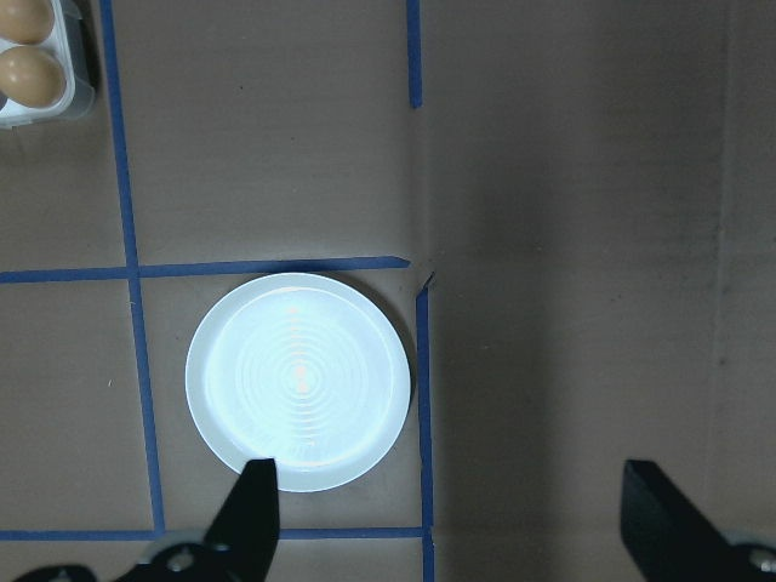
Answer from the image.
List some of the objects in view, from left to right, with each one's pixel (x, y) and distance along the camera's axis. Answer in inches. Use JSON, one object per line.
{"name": "brown egg", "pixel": [29, 76], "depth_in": 15.3}
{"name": "white plastic egg tray", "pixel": [64, 43], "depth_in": 16.1}
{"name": "white round plate", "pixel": [304, 372], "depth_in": 18.2}

